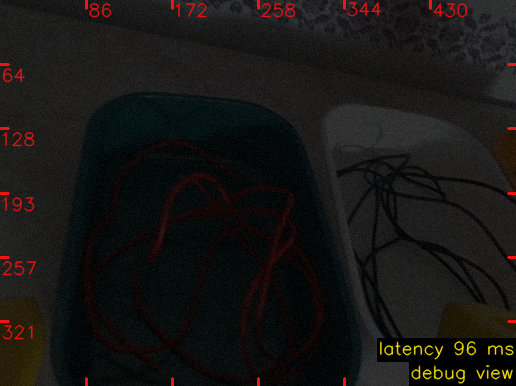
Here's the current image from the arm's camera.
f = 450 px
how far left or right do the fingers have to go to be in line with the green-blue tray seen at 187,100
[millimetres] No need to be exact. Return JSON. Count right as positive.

{"right_mm": -43}

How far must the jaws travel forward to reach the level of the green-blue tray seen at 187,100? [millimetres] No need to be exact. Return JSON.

{"result_mm": 279}

